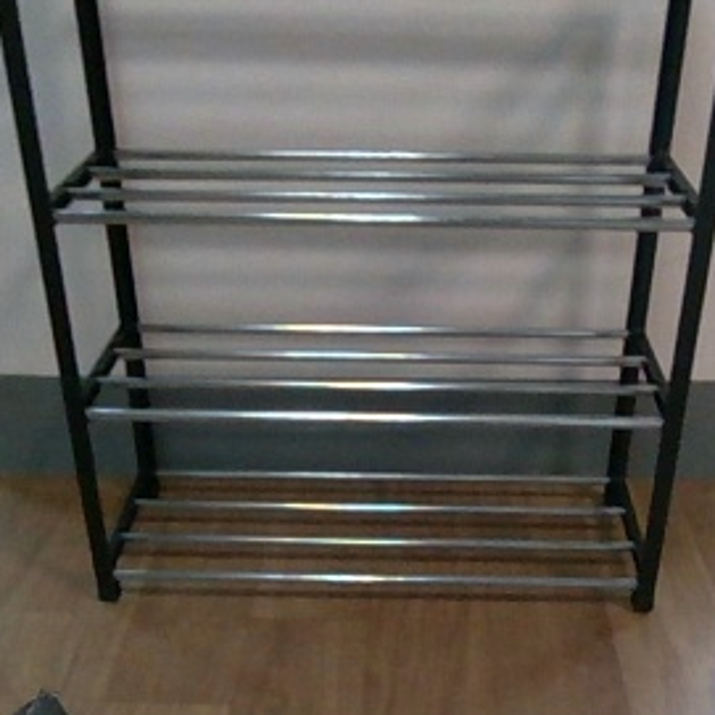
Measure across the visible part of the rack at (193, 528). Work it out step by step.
True size ≈ 48.9 cm
Opposite edges: (35, 236), (713, 236)
Apparent size = 713 − 35 = 678 px
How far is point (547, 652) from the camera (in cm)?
87.6
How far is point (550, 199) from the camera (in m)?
0.913
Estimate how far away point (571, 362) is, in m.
1.057
